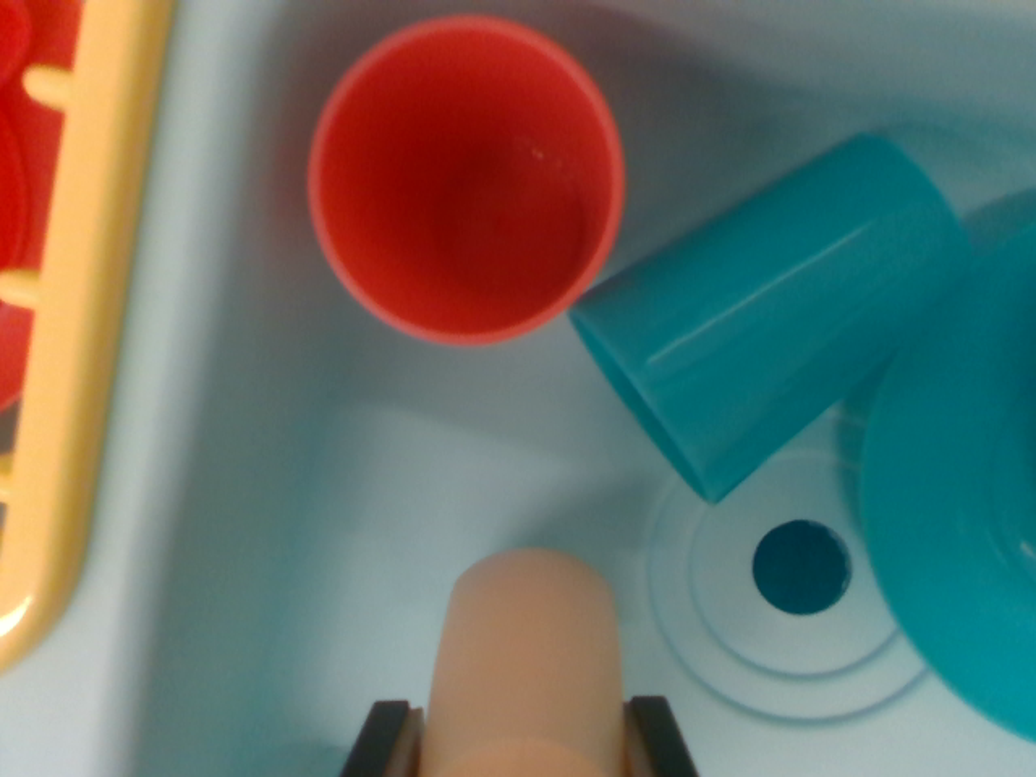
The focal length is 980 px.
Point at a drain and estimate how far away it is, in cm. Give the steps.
Location: (802, 567)
Edge pixels: (753, 567), (849, 567)
Span in pixels = 849 - 753 = 96 px
Physical span ~ 1.8 cm
Depth = focal length * physical span / span in pixels = 980 * 1.8 / 96 = 18.4 cm
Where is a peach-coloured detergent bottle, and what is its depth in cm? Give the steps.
Location: (526, 664)
Edge pixels: (436, 662), (620, 662)
Span in pixels = 620 - 436 = 184 px
Physical span ~ 2.8 cm
Depth = focal length * physical span / span in pixels = 980 * 2.8 / 184 = 14.9 cm
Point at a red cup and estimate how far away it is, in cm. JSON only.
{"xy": [467, 175], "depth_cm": 17.8}
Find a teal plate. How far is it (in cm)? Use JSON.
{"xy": [972, 486], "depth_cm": 17.4}
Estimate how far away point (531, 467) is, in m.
0.19
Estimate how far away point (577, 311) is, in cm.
16.1
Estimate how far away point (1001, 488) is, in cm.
17.3
